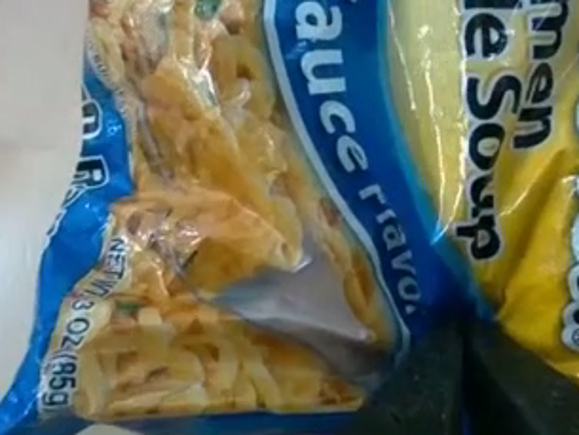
Depth-wise, point (2, 344) exceeds point (262, 4) by 0.031 m.
From the lens, point (56, 356) is about 0.100 m away.
In the real scene, point (262, 4) and point (57, 373) are separated by 0.064 m, point to point.
Of point (57, 196) and point (454, 363), the shallower in depth is point (454, 363).
The z-distance from the camera to point (10, 202) is 0.140 m.
The Euclidean distance from point (454, 363) to point (2, 344) measures 0.088 m.
Taking depth into account, point (10, 202) and point (57, 196) are 0.010 m apart.
The estimated depth of point (57, 373) from the camera is 0.100 m.
